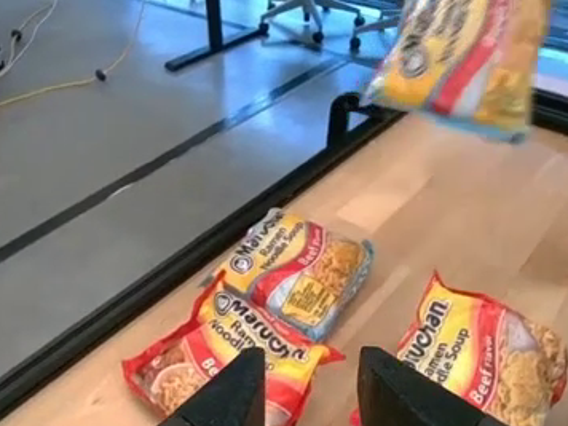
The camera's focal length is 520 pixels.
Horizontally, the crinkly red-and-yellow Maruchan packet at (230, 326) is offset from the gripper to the left.
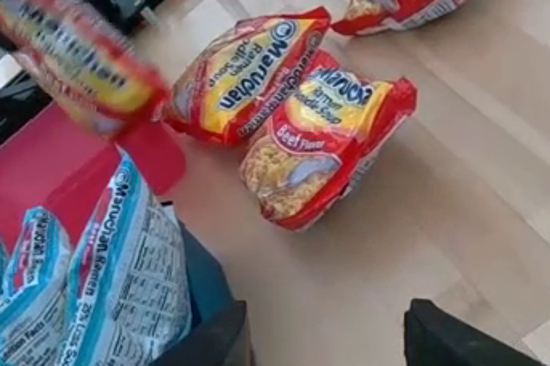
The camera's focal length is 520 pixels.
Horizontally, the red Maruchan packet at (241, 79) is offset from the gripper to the left.
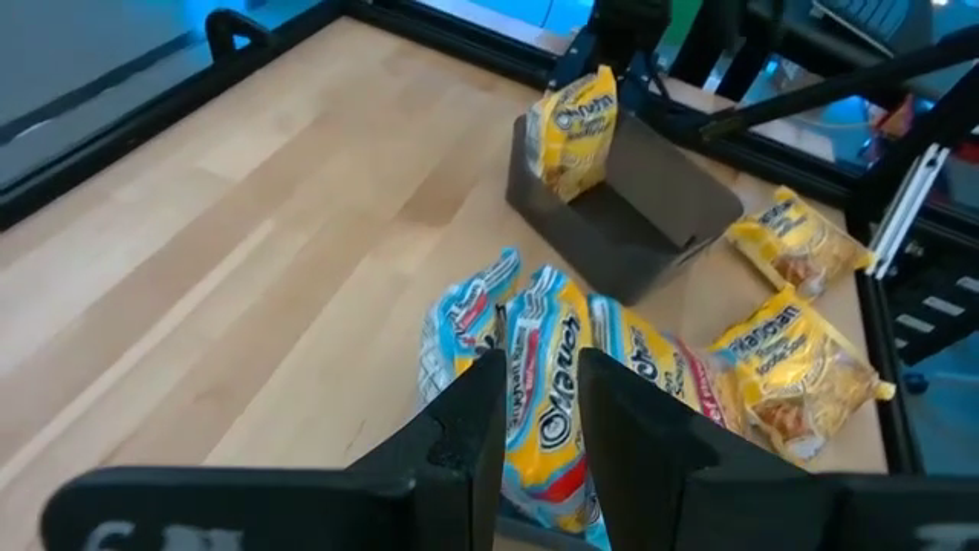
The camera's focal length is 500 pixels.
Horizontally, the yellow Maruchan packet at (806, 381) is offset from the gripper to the right.
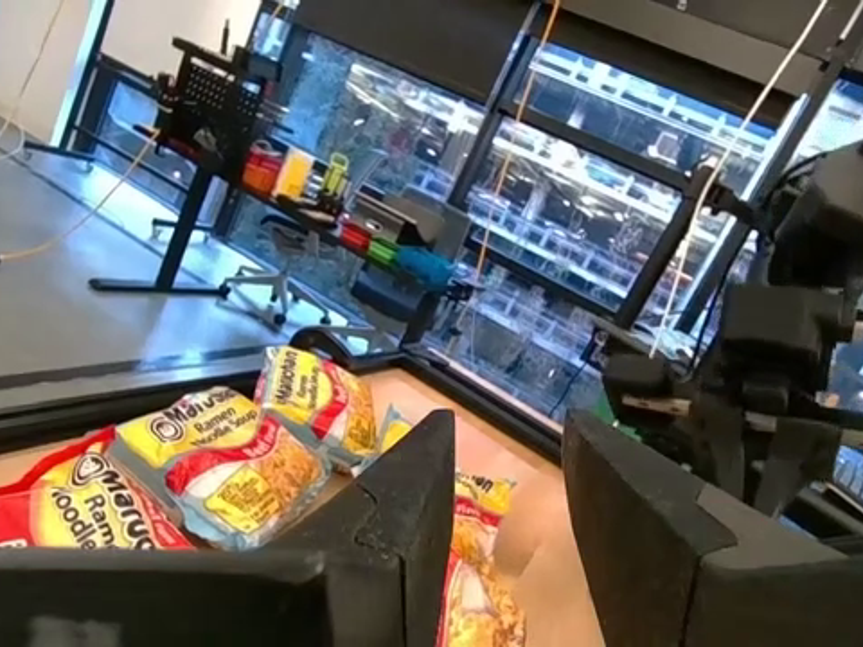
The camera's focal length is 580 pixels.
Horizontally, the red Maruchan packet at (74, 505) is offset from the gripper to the left.
